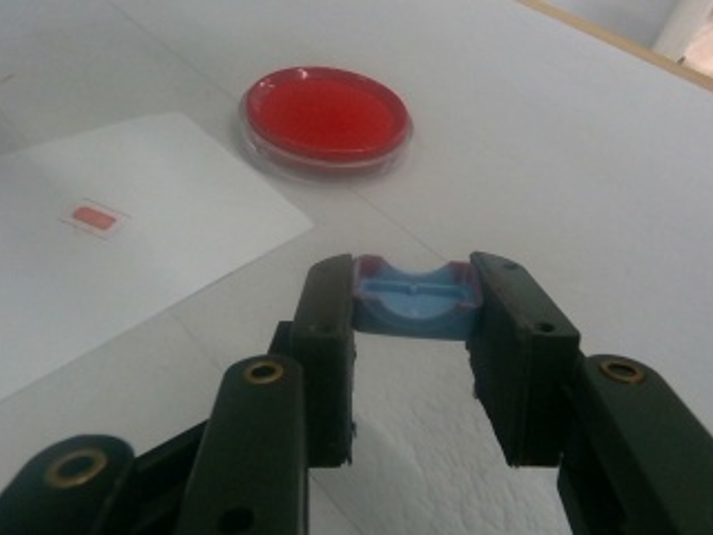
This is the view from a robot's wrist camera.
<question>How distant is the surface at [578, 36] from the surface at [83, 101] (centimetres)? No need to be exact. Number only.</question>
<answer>35</answer>
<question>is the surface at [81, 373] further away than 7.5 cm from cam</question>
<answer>yes</answer>
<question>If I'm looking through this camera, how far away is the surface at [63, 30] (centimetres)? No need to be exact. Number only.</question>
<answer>27</answer>
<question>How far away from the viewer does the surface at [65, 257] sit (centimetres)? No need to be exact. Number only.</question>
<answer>16</answer>
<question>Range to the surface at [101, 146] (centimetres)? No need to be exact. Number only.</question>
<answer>20</answer>
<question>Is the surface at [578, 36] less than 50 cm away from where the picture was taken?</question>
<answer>yes</answer>
